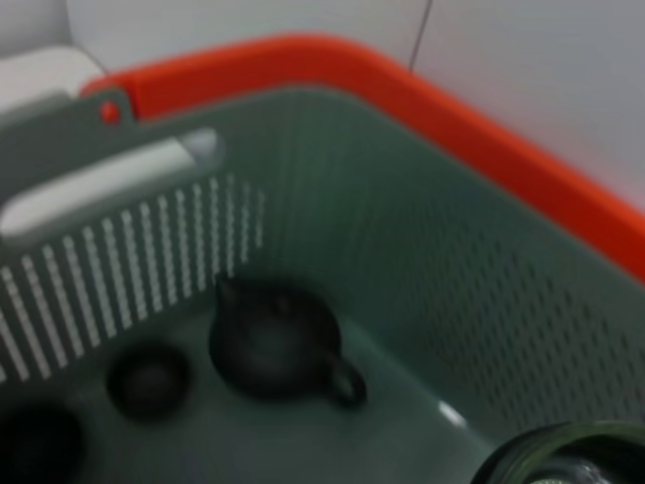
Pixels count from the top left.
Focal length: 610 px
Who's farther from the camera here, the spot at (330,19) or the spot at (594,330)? the spot at (330,19)
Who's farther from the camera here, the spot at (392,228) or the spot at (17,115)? the spot at (392,228)
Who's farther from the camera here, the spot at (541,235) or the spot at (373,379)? the spot at (373,379)
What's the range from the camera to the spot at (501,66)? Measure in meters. about 0.282 meters
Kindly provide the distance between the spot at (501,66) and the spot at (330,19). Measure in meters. about 0.113 meters
